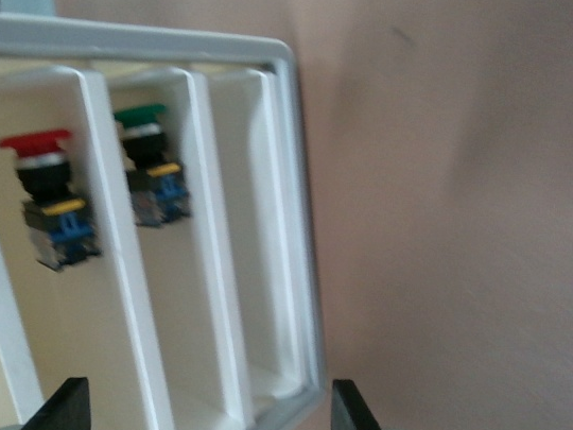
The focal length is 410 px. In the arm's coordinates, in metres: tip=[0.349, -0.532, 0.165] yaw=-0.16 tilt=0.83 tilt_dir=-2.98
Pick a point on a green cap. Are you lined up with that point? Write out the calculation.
Green cap: at (140, 115)
Where the gripper would land if lowered straight down: (404, 279)
Gap right in the image ≈ -0.130 m
Gap up in the image ≈ 0.108 m
Image right, in the arm's axes = (cos(yaw), sin(yaw)) = (cos(-0.16), sin(-0.16)) = (0.987, -0.159)
Image up, in the arm's axes = (-sin(yaw), cos(yaw)) = (0.159, 0.987)
Move = gap right * image right + gap up * image up = -0.130 * (0.987, -0.159) + 0.108 * (0.159, 0.987) = (-0.111, 0.127) m
Goal = tip + move = (0.349, -0.532) + (-0.111, 0.127) = (0.238, -0.405) m
Length of the move = sqrt((-0.111)^2 + 0.127^2) = 0.169 m
Lined up (within 0.02 m)? 0.169 >= 0.02, so no
